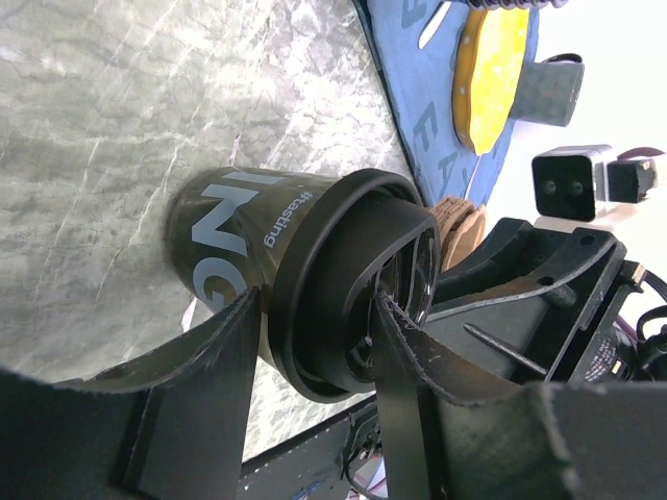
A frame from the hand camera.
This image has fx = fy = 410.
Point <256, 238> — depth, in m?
0.147 meters
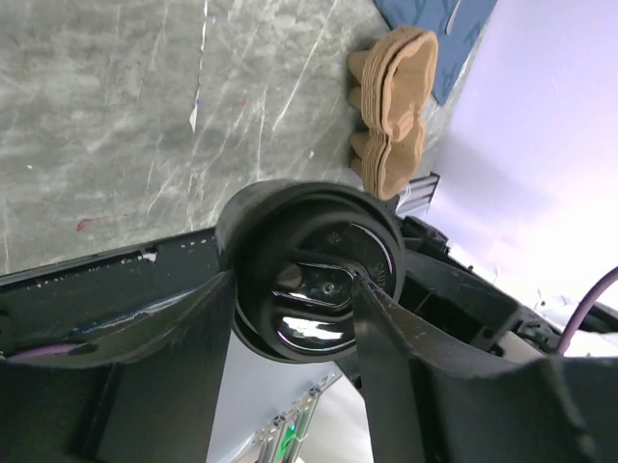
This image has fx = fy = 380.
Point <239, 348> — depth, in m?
0.560 meters
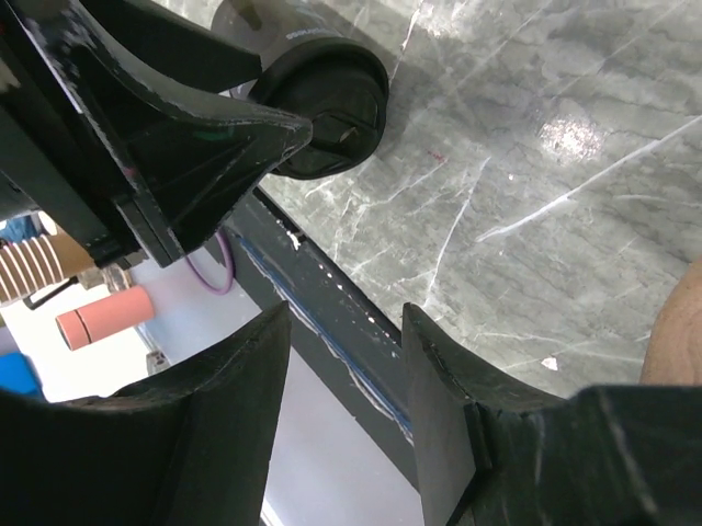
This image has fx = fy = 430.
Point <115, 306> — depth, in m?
0.707 meters
